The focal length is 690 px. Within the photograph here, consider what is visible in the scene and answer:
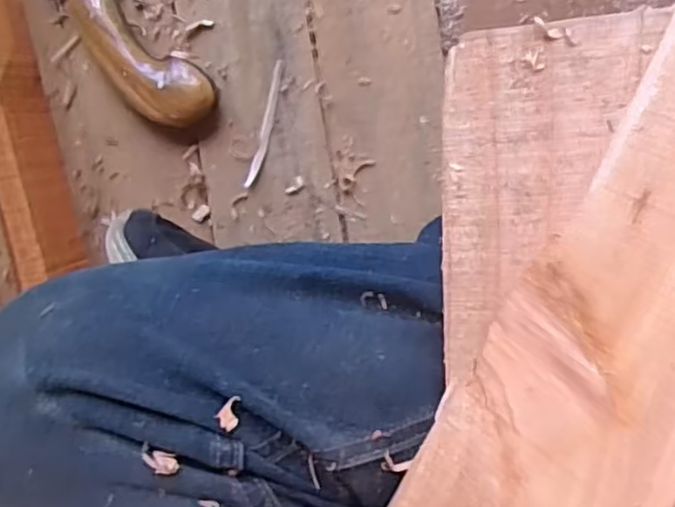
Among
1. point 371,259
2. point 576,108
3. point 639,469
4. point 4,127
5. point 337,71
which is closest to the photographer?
point 639,469

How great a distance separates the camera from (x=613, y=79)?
0.286 meters

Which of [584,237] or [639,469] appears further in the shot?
[584,237]

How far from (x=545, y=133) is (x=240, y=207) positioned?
0.822 ft

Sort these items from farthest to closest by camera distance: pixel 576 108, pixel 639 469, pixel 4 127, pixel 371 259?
pixel 4 127 → pixel 371 259 → pixel 576 108 → pixel 639 469

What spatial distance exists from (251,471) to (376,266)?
0.113 metres

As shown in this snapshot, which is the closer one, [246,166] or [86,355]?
[86,355]

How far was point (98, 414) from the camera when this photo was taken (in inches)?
10.03

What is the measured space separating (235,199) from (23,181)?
133 mm

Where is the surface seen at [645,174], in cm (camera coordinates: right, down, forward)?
(11.5, -3.0, 25.2)

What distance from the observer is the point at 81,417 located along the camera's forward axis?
0.254m

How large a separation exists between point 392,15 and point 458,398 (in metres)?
0.274

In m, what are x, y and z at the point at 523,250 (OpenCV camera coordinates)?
(0.078, -0.001, 0.287)

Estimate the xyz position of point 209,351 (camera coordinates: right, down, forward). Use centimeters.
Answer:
(-4.9, 3.7, 27.3)

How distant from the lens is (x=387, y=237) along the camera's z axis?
0.472 m

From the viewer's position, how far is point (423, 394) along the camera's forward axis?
0.299 m

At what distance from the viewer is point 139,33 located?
0.477 metres

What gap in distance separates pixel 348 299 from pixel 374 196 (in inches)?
6.63

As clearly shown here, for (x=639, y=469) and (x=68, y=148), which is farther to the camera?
(x=68, y=148)

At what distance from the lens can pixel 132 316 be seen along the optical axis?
27.3cm

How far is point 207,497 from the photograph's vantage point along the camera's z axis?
26.0cm

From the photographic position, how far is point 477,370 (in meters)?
0.277

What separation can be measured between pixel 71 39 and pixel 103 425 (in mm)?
339
